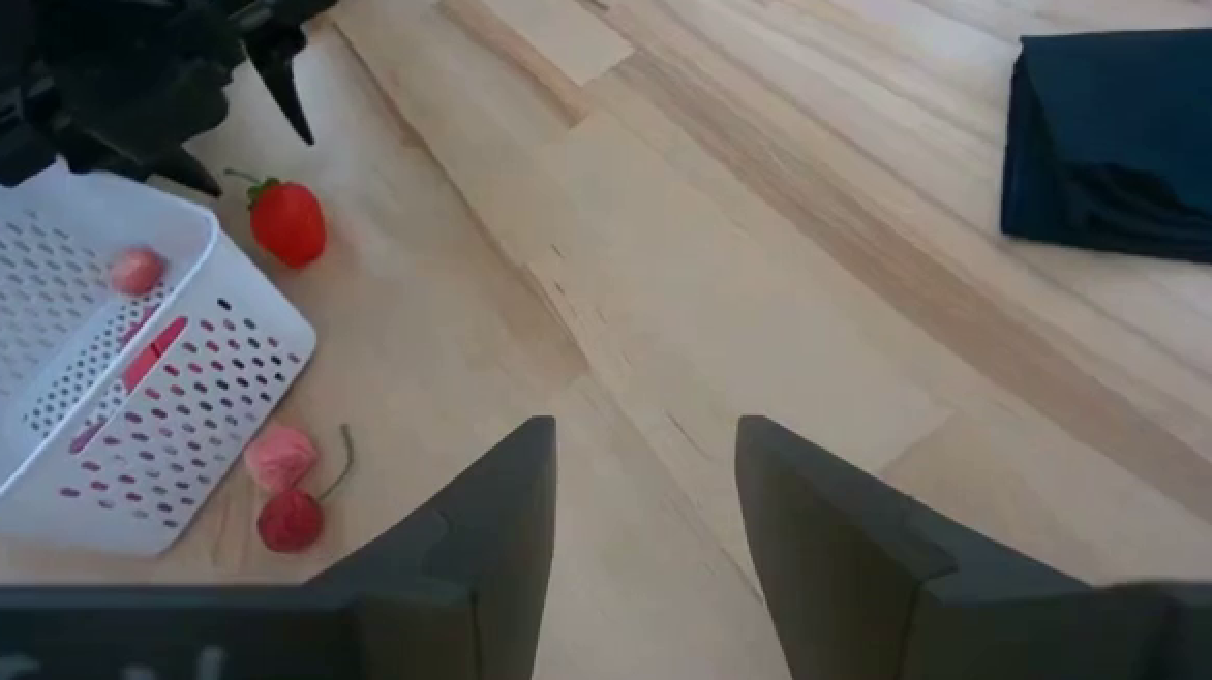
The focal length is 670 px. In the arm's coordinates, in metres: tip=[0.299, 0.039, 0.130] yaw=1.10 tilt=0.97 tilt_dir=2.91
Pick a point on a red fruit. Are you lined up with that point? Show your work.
Red fruit: at (292, 513)
Going straight down, the gripper lands at: (766, 599)
Offset right in the image ≈ -0.186 m
Offset up in the image ≈ 0.041 m
Image right, in the arm's axes = (cos(yaw), sin(yaw)) = (cos(1.10), sin(1.10)) = (0.454, 0.891)
Image up, in the arm's axes = (-sin(yaw), cos(yaw)) = (-0.891, 0.454)
Move = offset right × image right + offset up × image up = -0.186 × (0.454, 0.891) + 0.041 × (-0.891, 0.454) = (-0.121, -0.147) m
Target = tip + move = (0.299, 0.039) + (-0.121, -0.147) = (0.178, -0.108) m
Length of the move = √((-0.121)² + (-0.147)²) = 0.190 m
Lined up (within 0.02 m)? 0.190 ≥ 0.02, so no
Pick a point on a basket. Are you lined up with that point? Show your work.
Basket: at (85, 459)
Going straight down, the gripper lands at: (766, 599)
Offset right in the image ≈ -0.247 m
Offset up in the image ≈ 0.053 m
Image right, in the arm's axes = (cos(yaw), sin(yaw)) = (cos(1.10), sin(1.10)) = (0.454, 0.891)
Image up, in the arm's axes = (-sin(yaw), cos(yaw)) = (-0.891, 0.454)
Move = offset right × image right + offset up × image up = -0.247 × (0.454, 0.891) + 0.053 × (-0.891, 0.454) = (-0.159, -0.196) m
Target = tip + move = (0.299, 0.039) + (-0.159, -0.196) = (0.140, -0.157) m
Length of the move = √((-0.159)² + (-0.196)²) = 0.252 m
Lined up (within 0.02 m)? 0.252 ≥ 0.02, so no
